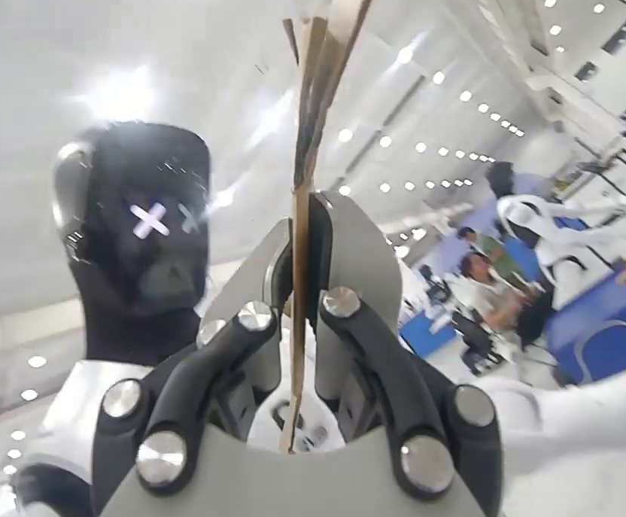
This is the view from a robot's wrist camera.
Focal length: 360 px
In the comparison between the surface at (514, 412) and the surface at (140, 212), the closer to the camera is the surface at (140, 212).
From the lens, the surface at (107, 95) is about 3213 millimeters away.
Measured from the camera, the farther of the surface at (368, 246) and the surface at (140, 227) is the surface at (140, 227).
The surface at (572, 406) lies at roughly 517 millimeters from the camera.
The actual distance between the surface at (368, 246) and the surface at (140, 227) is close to 322 millimeters.
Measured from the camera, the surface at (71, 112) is 3132 millimeters away.
